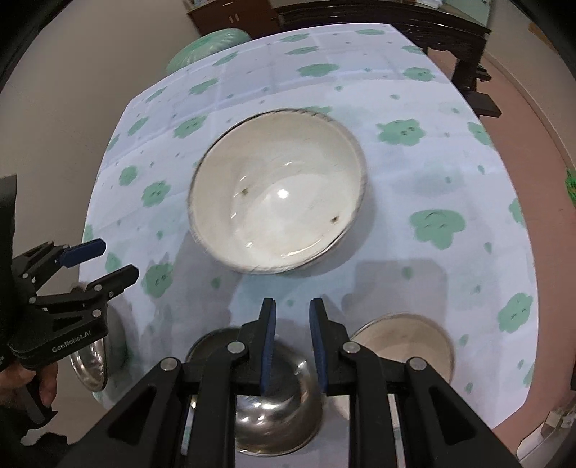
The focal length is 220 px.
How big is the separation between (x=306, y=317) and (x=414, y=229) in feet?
0.456

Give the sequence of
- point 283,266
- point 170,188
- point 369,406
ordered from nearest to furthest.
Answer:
point 369,406 → point 283,266 → point 170,188

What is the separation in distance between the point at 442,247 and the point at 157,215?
1.192 ft

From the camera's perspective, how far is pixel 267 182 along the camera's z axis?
248 mm

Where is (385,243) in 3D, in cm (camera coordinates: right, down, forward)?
(9.3, -0.3, 20.3)

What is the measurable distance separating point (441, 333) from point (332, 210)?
15.7cm

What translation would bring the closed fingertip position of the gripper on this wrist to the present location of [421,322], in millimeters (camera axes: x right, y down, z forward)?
(100, 21, 12)

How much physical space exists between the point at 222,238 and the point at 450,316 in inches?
9.72

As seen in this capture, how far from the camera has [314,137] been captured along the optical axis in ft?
0.702

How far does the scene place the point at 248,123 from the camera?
200 mm

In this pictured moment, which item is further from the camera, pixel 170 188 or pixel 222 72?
pixel 222 72

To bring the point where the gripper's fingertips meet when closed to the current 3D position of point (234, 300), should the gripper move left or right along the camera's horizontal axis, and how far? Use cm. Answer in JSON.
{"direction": "left", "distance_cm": 6.0}

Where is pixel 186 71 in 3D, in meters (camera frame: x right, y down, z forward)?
(-0.267, -0.451, 0.387)

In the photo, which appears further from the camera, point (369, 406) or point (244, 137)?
point (244, 137)

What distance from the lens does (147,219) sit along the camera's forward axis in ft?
0.923

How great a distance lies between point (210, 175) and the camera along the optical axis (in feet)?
0.686

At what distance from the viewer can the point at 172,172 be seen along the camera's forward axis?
290mm

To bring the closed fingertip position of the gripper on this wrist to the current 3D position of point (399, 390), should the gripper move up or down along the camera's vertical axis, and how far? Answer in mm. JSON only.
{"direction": "down", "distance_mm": 17}

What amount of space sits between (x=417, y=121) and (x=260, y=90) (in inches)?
9.67

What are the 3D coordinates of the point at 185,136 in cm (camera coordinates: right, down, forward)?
(-17.3, -18.4, 30.4)

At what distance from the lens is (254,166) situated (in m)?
0.250

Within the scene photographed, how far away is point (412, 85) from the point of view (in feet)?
0.772

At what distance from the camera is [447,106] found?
0.706 ft

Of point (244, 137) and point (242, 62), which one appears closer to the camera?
point (244, 137)

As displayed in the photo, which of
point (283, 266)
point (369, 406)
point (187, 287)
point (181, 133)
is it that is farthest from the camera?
point (181, 133)

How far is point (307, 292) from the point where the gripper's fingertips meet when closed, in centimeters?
8.4
